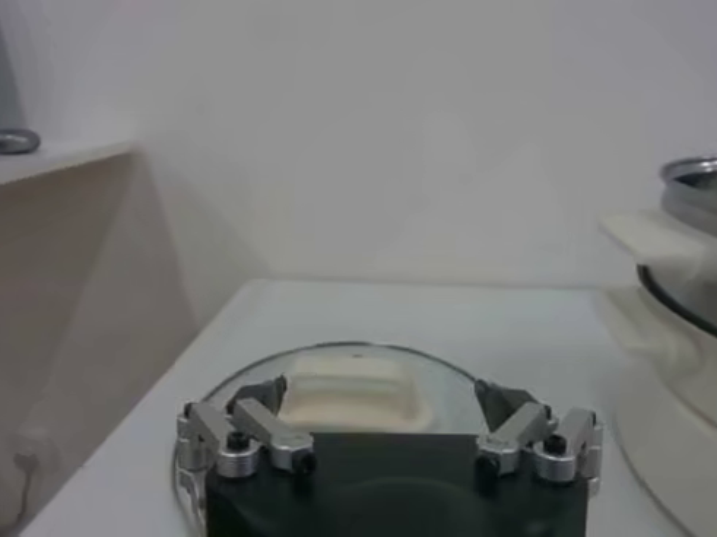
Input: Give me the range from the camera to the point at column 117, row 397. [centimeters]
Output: roughly 87.7 centimeters
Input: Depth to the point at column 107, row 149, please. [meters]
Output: roughly 0.643 meters
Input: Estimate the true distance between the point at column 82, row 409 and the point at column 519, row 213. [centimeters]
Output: roughly 84.9 centimeters
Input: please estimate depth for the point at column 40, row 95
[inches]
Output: roughly 27.3 inches
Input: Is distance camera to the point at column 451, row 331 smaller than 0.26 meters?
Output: no
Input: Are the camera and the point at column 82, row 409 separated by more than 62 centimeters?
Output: yes
